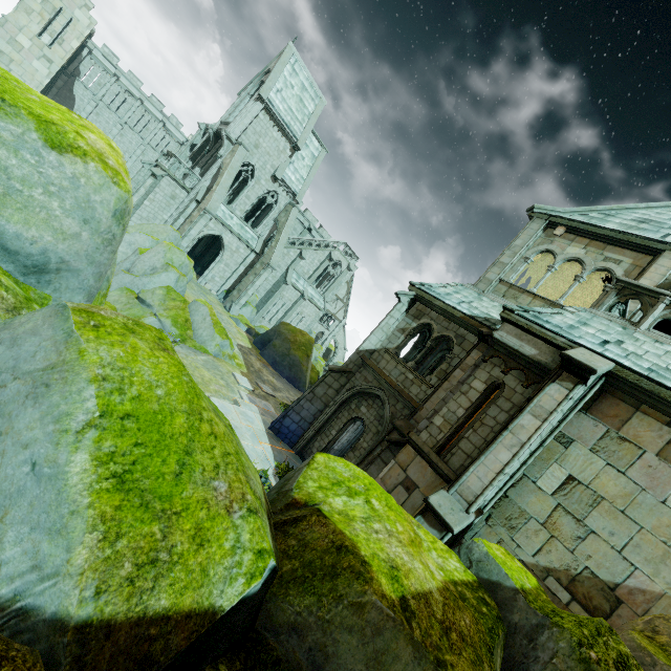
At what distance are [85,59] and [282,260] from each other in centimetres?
4201

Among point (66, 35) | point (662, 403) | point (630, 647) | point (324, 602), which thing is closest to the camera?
point (324, 602)

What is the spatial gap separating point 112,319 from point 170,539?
1.48 m

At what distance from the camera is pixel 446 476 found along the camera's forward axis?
26.9 feet

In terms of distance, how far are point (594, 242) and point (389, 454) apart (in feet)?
34.7

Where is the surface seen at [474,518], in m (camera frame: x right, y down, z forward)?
(2.90, 3.81, 6.99)

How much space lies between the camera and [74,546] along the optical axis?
1.35m

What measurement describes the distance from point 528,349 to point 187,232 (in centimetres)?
2458

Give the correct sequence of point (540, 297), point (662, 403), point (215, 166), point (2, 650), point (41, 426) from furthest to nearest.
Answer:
point (215, 166) > point (540, 297) > point (662, 403) > point (41, 426) > point (2, 650)

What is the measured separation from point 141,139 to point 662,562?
69.3 metres

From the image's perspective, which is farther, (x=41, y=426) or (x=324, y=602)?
(x=324, y=602)

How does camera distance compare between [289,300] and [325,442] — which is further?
[289,300]

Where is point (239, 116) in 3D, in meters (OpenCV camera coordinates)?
(-7.85, -17.89, 27.45)

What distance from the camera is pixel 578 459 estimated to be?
7.05m

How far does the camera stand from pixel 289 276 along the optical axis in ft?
122

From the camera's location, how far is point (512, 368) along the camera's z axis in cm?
856

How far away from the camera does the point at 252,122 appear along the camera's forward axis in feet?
92.2

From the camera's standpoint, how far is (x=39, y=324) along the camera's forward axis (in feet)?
6.66

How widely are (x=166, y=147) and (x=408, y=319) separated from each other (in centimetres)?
6028

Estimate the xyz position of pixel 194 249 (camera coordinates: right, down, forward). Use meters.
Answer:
(-16.77, -10.29, 39.91)

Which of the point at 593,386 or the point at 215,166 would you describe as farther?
the point at 215,166

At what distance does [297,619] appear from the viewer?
2152 mm

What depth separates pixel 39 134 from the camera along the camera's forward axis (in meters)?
3.45
